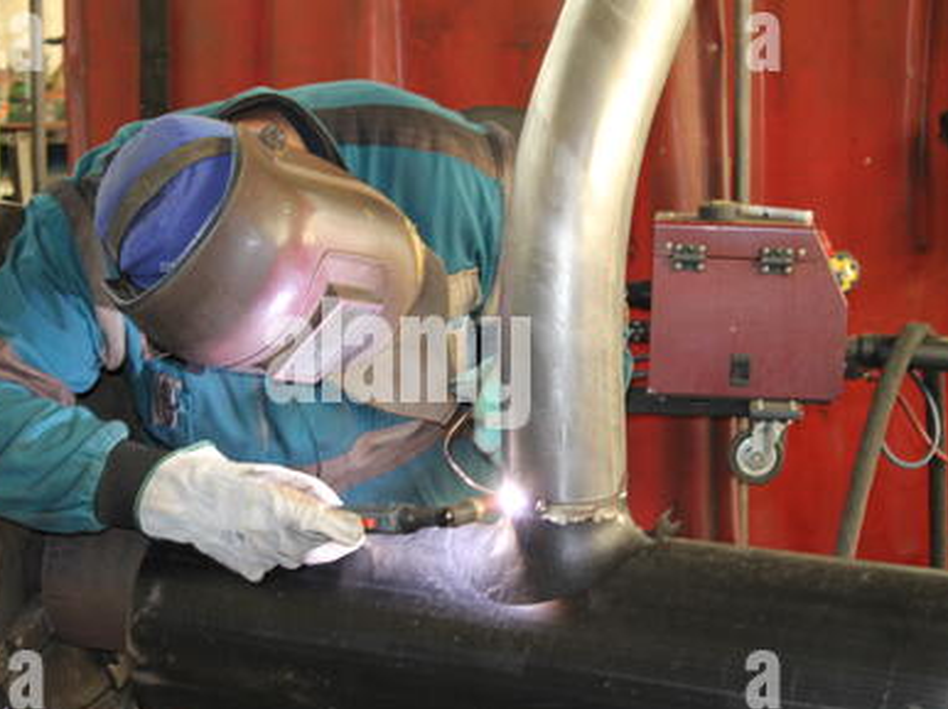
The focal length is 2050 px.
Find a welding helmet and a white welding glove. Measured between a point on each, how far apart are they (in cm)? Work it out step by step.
Welding helmet: pixel (254, 249), depth ≈ 183.0 cm
White welding glove: pixel (246, 513), depth ≈ 196.1 cm
Difference in the image plane ≈ 24.5 cm
Depth difference = 196.1 - 183.0 = 13.1 cm
Total distance = √(difference in the image plane² + depth difference²) = √(24.5² + 13.1²) = 27.8 cm
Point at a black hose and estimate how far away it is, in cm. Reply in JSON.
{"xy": [875, 437], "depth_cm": 252.3}
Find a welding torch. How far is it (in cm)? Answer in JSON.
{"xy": [423, 516], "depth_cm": 188.4}
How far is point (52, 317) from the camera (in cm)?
217.8
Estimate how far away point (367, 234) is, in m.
1.88
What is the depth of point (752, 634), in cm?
171.3
